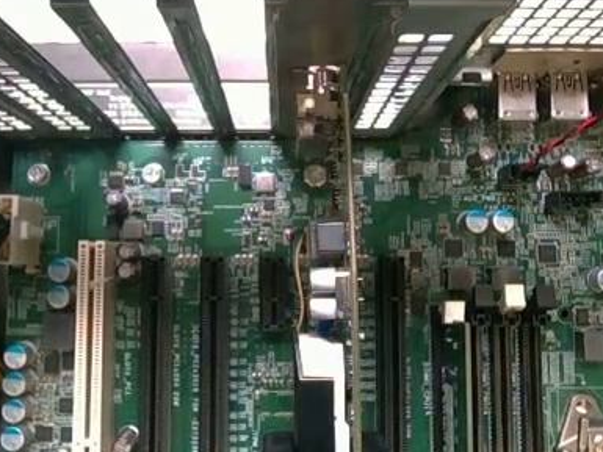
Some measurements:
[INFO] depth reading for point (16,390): 0.208 meters
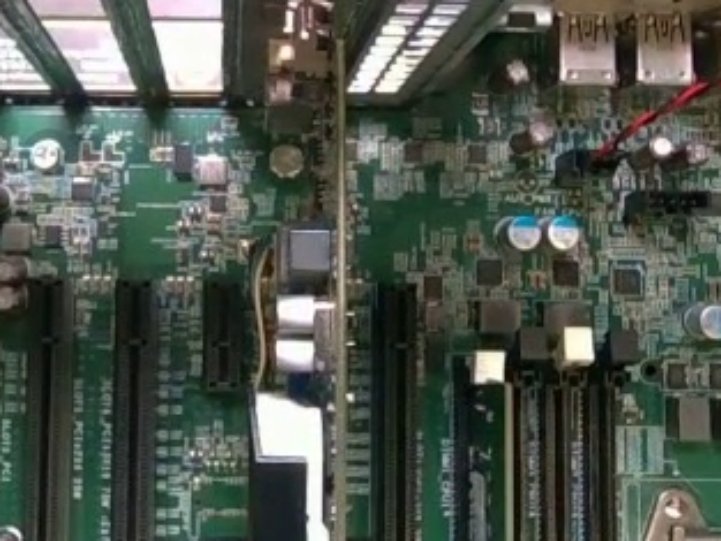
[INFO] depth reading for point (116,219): 0.214 meters
